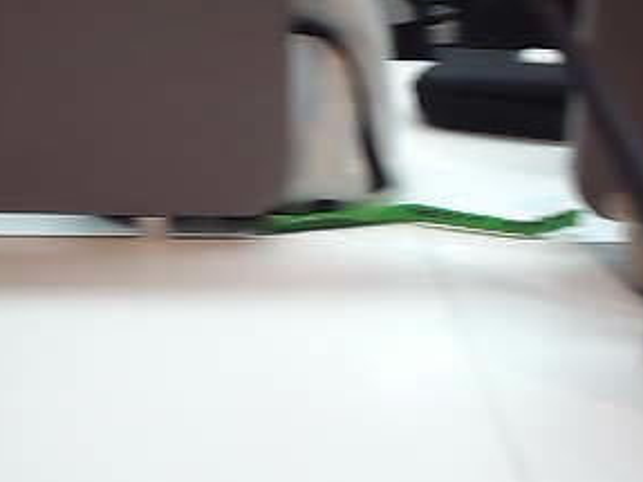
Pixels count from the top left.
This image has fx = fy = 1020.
- Give me the depth of the surface at <511, 205>. Roughly is fine. Spell it out.
- eighty-three centimetres
- Give me the depth of the surface at <460, 117>. Roughly is fine. Spell it out.
- one hundred five centimetres
- Give me the depth of the surface at <417, 160>. Roughly is fine. Spell it out.
- ninety-five centimetres
- Give me the depth of the surface at <420, 241>. Roughly is fine. Spell it out.
- seventy-five centimetres
- Give me the depth of the surface at <509, 61>. Roughly is fine. Spell it out.
- one hundred fourteen centimetres
- Give me the depth of the surface at <285, 330>. Roughly is fine. Spell it out.
- sixty centimetres
- Could you work out the distance between the surface at <417, 160> and the surface at <420, 241>? Roughly is fine. Spell it out.
- twenty-two centimetres
